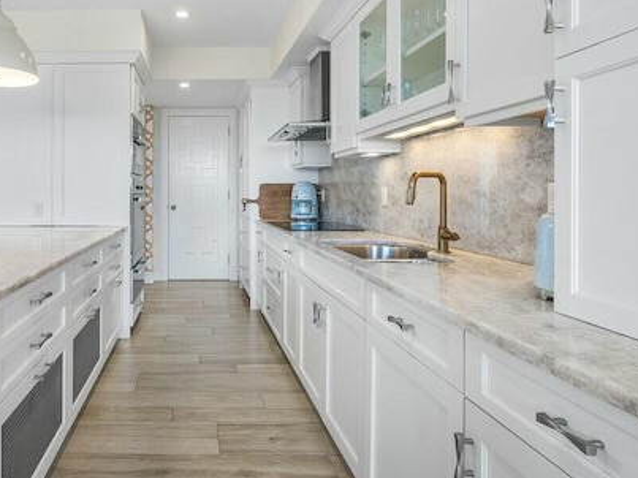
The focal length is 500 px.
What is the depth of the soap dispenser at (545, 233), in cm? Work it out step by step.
Edge pixels: (547, 182), (546, 299)
True span ~ 27.3 cm
Span in the image = sqrt((547 - 546)**2 + (299 - 182)**2) = 117 px
Distance from the camera = focal length * true span / span in the image = 500 * 27.3 / 117 = 116.7 cm
